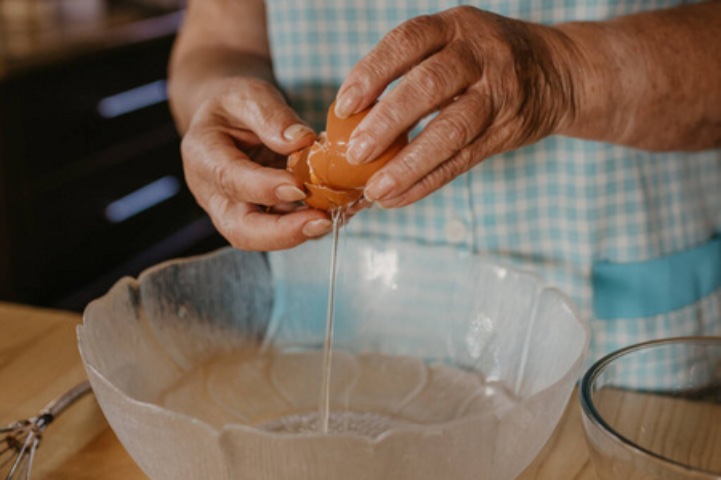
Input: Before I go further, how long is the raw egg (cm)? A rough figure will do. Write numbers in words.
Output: five centimetres
